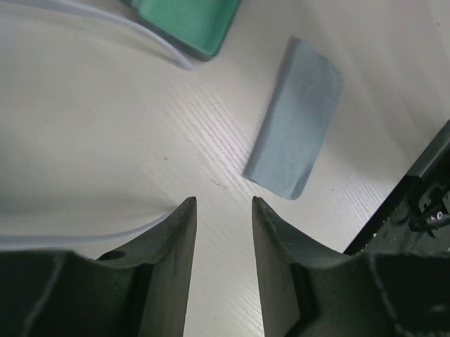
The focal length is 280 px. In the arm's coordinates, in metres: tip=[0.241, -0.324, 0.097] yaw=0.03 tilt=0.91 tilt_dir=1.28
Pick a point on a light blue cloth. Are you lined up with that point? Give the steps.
Light blue cloth: pixel (305, 100)
Where the gripper would land, going straight down: (185, 187)
Error right in the picture ~ 0.121 m
Error up in the picture ~ 0.081 m
Picture right, in the arm's axes = (cos(yaw), sin(yaw)) = (cos(0.03), sin(0.03)) = (1.000, 0.030)
Picture up, in the arm's axes = (-sin(yaw), cos(yaw)) = (-0.030, 1.000)
Move = error right * picture right + error up * picture up = 0.121 * (1.000, 0.030) + 0.081 * (-0.030, 1.000) = (0.119, 0.085) m
New position = tip + move = (0.241, -0.324) + (0.119, 0.085) = (0.360, -0.239) m
Length of the move = sqrt(0.119**2 + 0.085**2) = 0.146 m
Lined up (within 0.02 m)? 0.146 >= 0.02, so no
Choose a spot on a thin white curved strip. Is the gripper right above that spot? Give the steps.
Thin white curved strip: pixel (55, 241)
Where the gripper would land, going straight down: (185, 187)
Error right in the picture ~ -0.096 m
Error up in the picture ~ -0.035 m
Picture right, in the arm's axes = (cos(yaw), sin(yaw)) = (cos(0.03), sin(0.03)) = (1.000, 0.030)
Picture up, in the arm's axes = (-sin(yaw), cos(yaw)) = (-0.030, 1.000)
Move = error right * picture right + error up * picture up = -0.096 * (1.000, 0.030) + (-0.035) * (-0.030, 1.000) = (-0.095, -0.038) m
New position = tip + move = (0.241, -0.324) + (-0.095, -0.038) = (0.146, -0.362) m
Length of the move = sqrt((-0.095)**2 + (-0.038)**2) = 0.102 m
Lined up (within 0.02 m)? 0.102 >= 0.02, so no
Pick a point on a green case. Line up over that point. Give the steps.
Green case: pixel (194, 24)
Where the gripper would land, going straight down: (185, 187)
Error right in the picture ~ 0.008 m
Error up in the picture ~ 0.133 m
Picture right, in the arm's axes = (cos(yaw), sin(yaw)) = (cos(0.03), sin(0.03)) = (1.000, 0.030)
Picture up, in the arm's axes = (-sin(yaw), cos(yaw)) = (-0.030, 1.000)
Move = error right * picture right + error up * picture up = 0.008 * (1.000, 0.030) + 0.133 * (-0.030, 1.000) = (0.004, 0.133) m
New position = tip + move = (0.241, -0.324) + (0.004, 0.133) = (0.245, -0.191) m
Length of the move = sqrt(0.004**2 + 0.133**2) = 0.133 m
Already lined up (within 0.02 m)? 0.133 >= 0.02, so no
